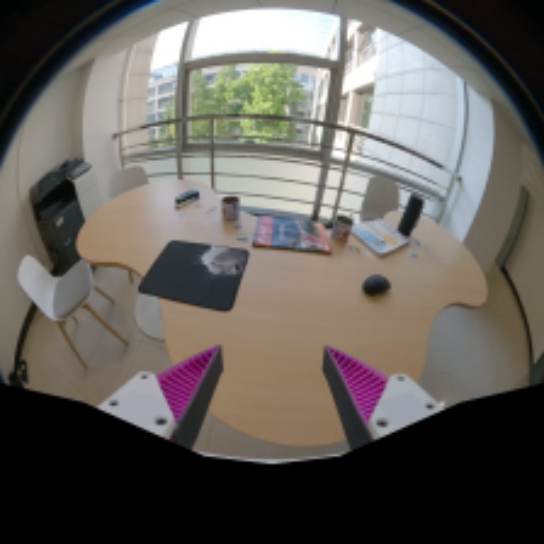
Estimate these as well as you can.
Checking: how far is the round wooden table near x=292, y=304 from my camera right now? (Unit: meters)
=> 0.550 meters
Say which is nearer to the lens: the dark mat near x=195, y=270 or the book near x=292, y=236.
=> the dark mat
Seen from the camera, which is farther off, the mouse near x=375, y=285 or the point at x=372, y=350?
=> the mouse near x=375, y=285
